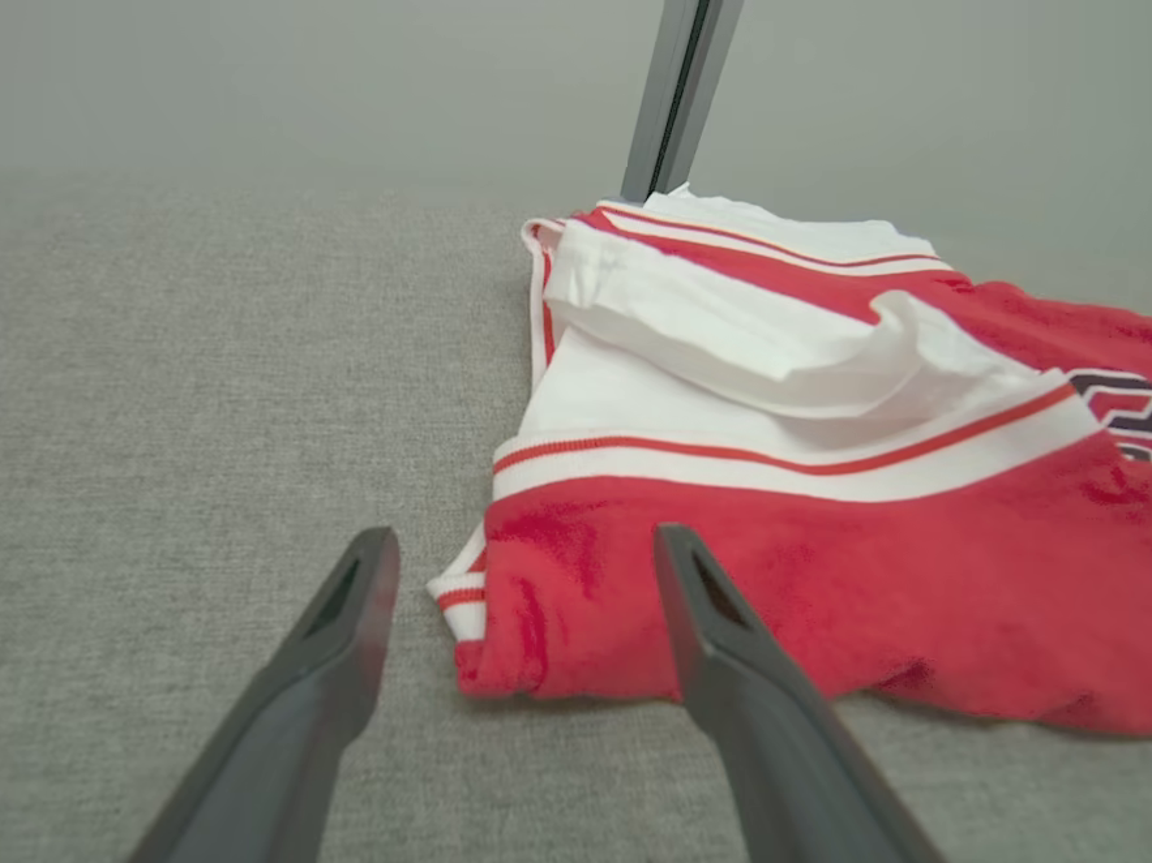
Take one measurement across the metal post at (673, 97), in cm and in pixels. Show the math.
Physical size ≈ 6.3 cm
Endpoints: (644, 89), (708, 107)
Size in pixels = √((708 - 644)² + (107 - 89)²) = 66 px
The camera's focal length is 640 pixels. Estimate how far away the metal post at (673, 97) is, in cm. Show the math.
Depth = focal length · physical size / size in pixels = 640 · 6.3 / 66 = 61.1 cm
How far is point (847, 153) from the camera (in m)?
0.64
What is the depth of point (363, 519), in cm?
15.1
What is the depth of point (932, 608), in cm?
13.4
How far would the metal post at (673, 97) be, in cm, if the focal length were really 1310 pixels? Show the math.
Depth = focal length · physical size / size in pixels = 1310 · 6.3 / 66 = 125.0 cm
